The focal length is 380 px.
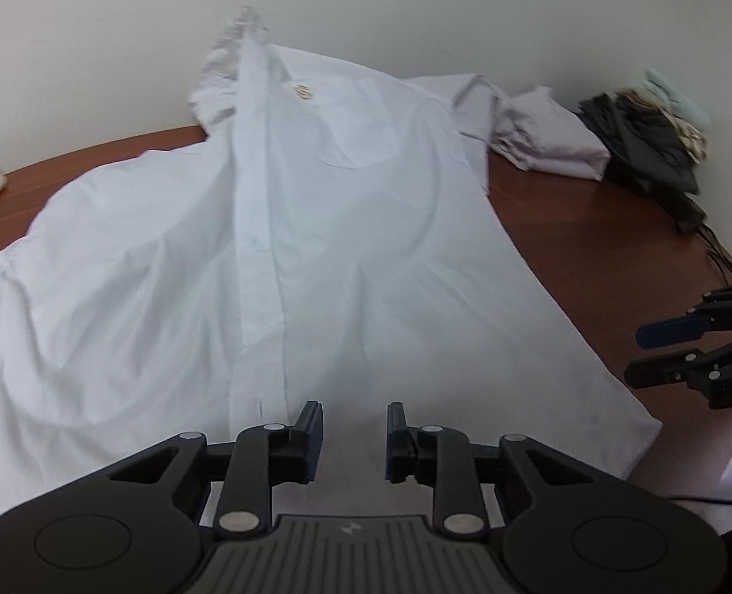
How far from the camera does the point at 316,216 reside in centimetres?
34.1

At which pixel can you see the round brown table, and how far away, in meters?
(594, 241), 0.453 meters

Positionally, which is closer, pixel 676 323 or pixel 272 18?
pixel 676 323

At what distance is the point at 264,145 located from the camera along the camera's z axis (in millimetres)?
365

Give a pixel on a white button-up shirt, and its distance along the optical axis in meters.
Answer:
[312, 262], 0.311 meters

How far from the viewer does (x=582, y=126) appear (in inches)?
23.63

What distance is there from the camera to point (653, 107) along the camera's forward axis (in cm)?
57.9

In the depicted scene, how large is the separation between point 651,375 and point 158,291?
33.9cm

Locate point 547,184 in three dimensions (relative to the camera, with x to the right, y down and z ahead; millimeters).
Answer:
(293, -184, 556)

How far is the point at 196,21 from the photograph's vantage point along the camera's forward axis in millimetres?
411

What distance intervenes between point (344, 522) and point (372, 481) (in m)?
0.152

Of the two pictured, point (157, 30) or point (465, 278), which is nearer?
point (465, 278)

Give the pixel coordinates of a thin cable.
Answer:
(718,262)

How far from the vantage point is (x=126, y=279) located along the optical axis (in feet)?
0.935

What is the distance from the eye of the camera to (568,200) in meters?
0.530

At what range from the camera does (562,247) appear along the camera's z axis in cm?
42.5

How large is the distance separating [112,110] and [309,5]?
33.9 centimetres

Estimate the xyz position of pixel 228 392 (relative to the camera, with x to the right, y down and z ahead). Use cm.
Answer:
(-8.8, 6.1, 23.2)

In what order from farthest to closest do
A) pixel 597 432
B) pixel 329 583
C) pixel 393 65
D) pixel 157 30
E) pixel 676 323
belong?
pixel 393 65, pixel 157 30, pixel 597 432, pixel 676 323, pixel 329 583

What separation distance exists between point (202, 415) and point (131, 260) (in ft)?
0.568
